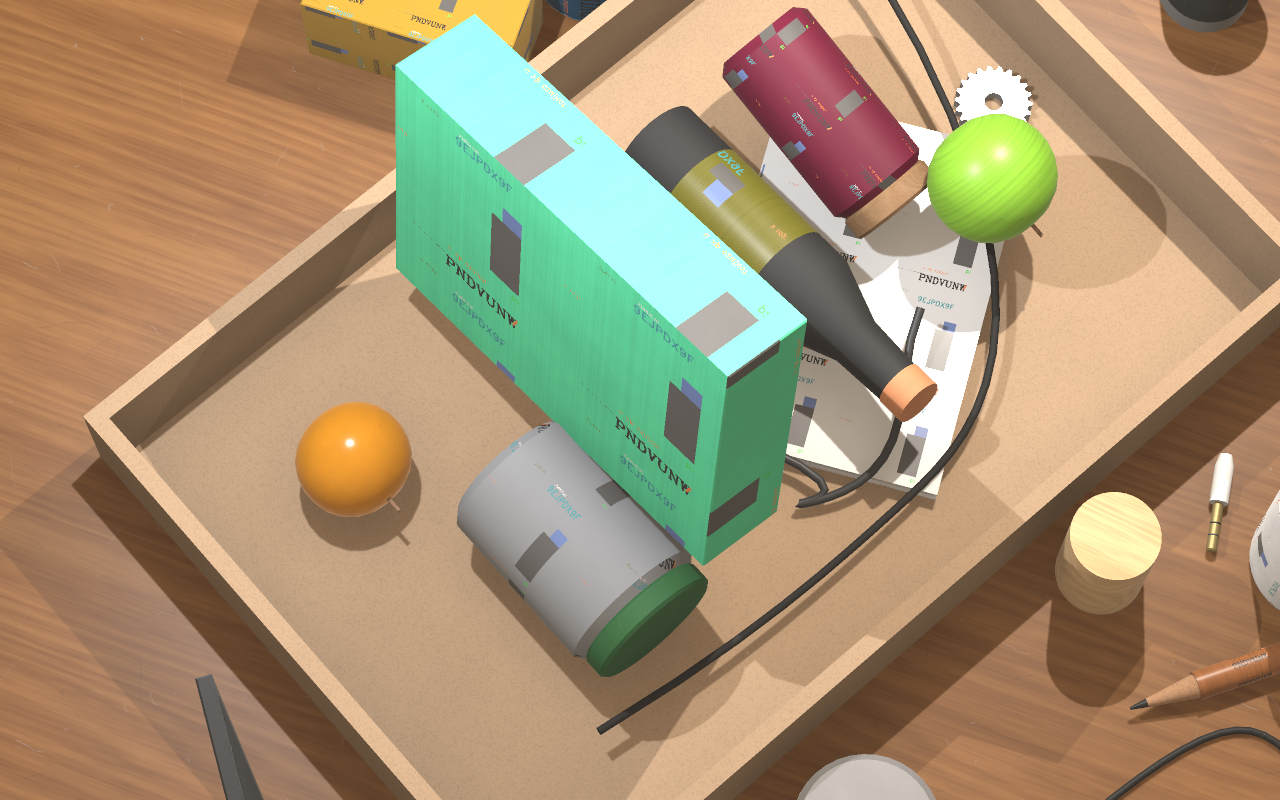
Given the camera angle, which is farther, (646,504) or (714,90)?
(714,90)

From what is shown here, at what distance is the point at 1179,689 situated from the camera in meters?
2.12

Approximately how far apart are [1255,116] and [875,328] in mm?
297

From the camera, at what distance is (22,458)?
7.123 feet

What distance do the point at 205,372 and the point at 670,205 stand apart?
1.137 feet

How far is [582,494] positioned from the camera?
6.799 feet

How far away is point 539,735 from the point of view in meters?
2.12

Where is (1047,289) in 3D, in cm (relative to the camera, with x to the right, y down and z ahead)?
(24.5, -6.6, 220.7)

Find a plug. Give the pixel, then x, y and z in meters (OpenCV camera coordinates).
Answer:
(1219, 497), at (0.340, 0.057, 2.158)

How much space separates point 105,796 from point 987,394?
1.863 feet

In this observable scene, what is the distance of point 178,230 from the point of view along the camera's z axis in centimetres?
221.7

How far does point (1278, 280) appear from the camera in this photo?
2.13 metres

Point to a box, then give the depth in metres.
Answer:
[594,289], 1.964 metres

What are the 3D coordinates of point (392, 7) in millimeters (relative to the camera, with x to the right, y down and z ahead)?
(-147, -233, 2185)

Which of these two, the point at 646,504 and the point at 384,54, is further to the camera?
the point at 384,54

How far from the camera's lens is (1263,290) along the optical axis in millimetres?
2203

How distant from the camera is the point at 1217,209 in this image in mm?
2177

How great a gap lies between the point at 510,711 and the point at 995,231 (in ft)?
1.29
